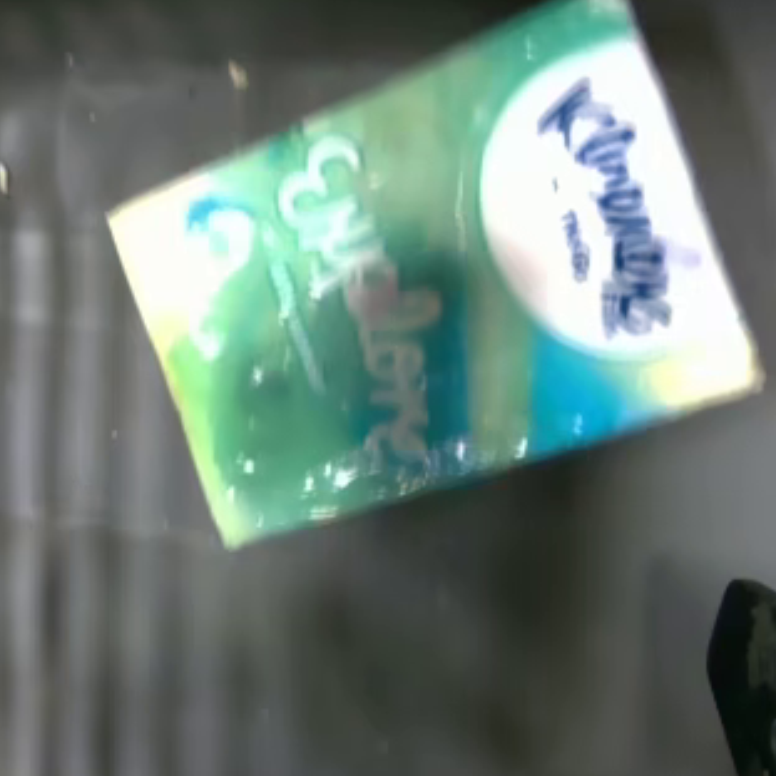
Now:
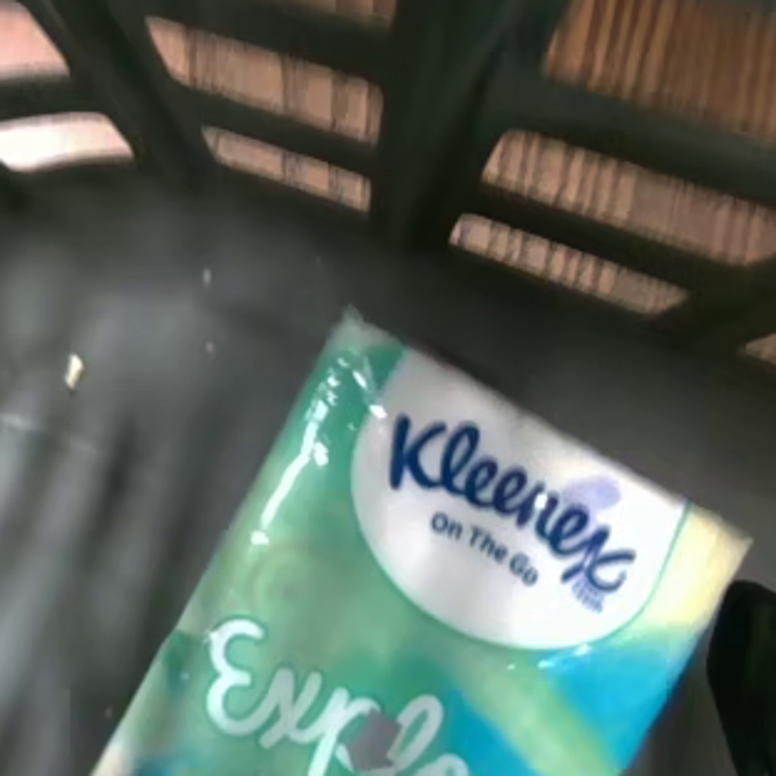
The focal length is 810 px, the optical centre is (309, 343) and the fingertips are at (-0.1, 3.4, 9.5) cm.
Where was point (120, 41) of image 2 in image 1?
out of view
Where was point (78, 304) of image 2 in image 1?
out of view
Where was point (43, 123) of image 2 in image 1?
out of view
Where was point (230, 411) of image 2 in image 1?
[124, 164]
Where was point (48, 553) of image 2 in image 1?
[33, 334]
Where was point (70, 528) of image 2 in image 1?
[43, 305]
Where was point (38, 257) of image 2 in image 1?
out of view
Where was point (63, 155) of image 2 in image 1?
out of view
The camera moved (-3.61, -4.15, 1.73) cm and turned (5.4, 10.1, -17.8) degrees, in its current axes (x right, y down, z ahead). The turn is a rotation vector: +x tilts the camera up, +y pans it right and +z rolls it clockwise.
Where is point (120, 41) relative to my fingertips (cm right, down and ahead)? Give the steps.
Match in image 1: out of view, so can't triangulate
Depth ≈ 7.6 cm
Right of the camera = (x - centre x) * depth / focal length = (120 - 309) * 7.6 / 810 = -1.8 cm
Down from the camera = (y - centre y) * depth / focal length = (41 - 343) * 7.6 / 810 = -2.8 cm
From the fingertips = (right, down, depth) - fingertips = (-1.8, -2.8, 7.6) - (-0.1, 3.4, 9.5) = (-1.7, -6.2, -1.9) cm
Between the fingers? no
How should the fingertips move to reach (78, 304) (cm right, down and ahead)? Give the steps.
Match in image 1: out of view, so can't triangulate
Depth ≈ 12.4 cm
Right of the camera = (x - centre x) * depth / focal length = (78 - 309) * 12.4 / 810 = -3.5 cm
Down from the camera = (y - centre y) * depth / focal length = (304 - 343) * 12.4 / 810 = -0.6 cm
From the fingertips = (right, down, depth) - fingertips = (-3.5, -0.6, 12.4) - (-0.1, 3.4, 9.5) = (-3.4, -4.0, 2.9) cm
Between the fingers? no
